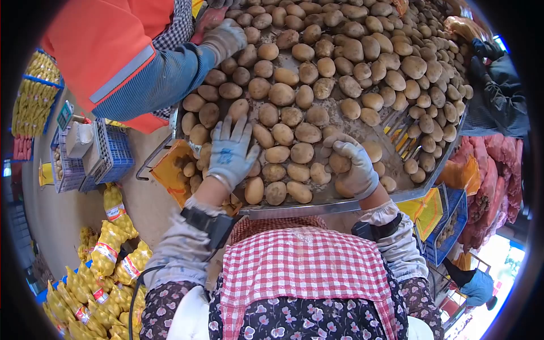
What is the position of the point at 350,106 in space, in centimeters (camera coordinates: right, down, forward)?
(20.0, -16.9, 37.2)

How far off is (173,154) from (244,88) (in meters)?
0.363

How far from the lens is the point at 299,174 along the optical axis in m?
0.399

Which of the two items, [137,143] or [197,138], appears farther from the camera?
[137,143]

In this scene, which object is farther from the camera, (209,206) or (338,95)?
(338,95)

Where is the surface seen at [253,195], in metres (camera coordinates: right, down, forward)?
(-0.037, 0.049, 0.416)

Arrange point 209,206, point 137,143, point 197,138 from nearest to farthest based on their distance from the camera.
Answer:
point 209,206, point 197,138, point 137,143

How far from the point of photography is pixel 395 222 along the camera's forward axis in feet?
0.874

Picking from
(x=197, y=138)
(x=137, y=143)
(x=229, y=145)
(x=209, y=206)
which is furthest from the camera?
(x=137, y=143)

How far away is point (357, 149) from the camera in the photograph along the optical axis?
26.2 cm

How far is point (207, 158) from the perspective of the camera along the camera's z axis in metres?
0.396

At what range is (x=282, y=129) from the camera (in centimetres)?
38.3

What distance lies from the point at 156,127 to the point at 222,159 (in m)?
0.299

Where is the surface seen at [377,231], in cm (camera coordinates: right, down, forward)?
(20.2, 10.7, 26.7)

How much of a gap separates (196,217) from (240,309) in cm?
19.4

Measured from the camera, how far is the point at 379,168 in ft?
1.313

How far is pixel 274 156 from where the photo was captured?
39.4cm

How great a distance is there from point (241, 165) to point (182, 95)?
0.602ft

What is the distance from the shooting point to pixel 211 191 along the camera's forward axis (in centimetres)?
31.4

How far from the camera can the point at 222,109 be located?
430 millimetres

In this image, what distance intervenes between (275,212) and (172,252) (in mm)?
293

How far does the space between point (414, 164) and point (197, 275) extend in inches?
23.70

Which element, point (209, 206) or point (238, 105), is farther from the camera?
point (238, 105)
